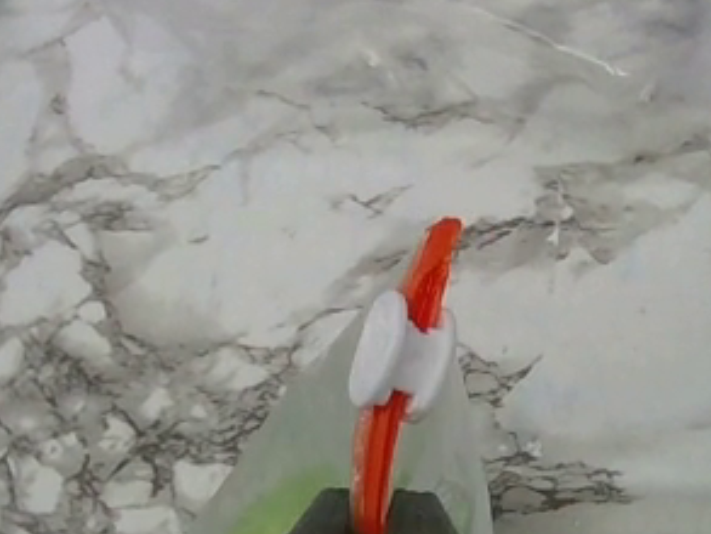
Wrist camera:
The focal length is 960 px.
In this picture, how far from the camera is the spot at (476, 30)? Round it.
The camera is 38 cm from the spot at (476, 30).
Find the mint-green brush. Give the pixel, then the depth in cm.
I can't find the mint-green brush in this picture.
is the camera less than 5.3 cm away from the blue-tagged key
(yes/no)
I can't see the blue-tagged key here.
From this vantage point, how far off is the white slider? Round it.
Close to 13 cm.
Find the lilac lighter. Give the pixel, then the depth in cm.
The camera can't see the lilac lighter from here.
How distant is the spot at (256, 134) from the spot at (387, 472)? Round it.
~31 cm
